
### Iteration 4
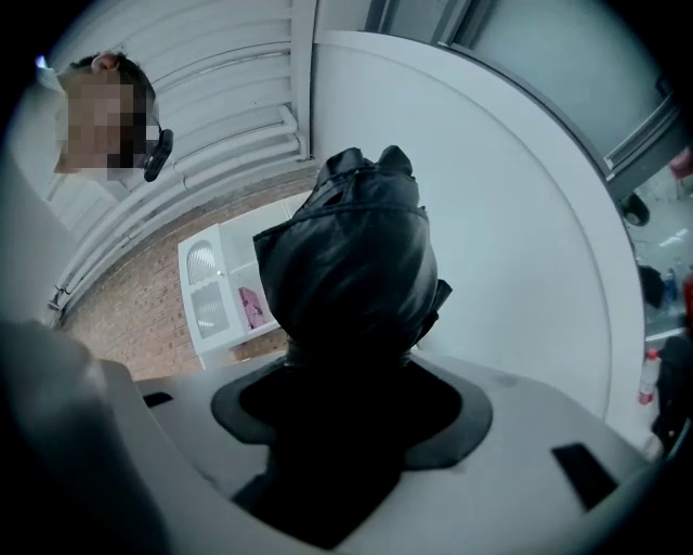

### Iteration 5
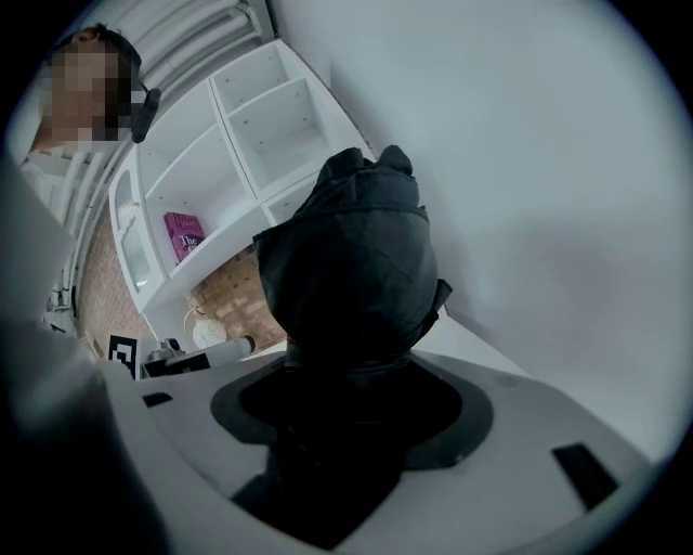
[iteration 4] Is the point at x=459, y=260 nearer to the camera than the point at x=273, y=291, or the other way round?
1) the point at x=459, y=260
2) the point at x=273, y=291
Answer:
2
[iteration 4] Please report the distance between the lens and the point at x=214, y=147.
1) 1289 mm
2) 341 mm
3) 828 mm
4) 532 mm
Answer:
3
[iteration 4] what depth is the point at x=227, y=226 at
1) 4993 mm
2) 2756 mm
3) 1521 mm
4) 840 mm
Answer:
4
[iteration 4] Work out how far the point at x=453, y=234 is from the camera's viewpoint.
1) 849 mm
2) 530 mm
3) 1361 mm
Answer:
2
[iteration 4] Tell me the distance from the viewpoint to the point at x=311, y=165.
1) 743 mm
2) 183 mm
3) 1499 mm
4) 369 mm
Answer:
3
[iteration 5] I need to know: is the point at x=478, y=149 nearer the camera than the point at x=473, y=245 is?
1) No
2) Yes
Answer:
2
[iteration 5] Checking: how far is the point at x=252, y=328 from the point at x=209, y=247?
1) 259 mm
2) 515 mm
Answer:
2
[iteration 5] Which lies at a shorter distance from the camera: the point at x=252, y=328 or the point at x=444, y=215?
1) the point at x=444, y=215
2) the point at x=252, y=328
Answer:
1
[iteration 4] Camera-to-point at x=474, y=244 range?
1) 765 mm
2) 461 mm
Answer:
2
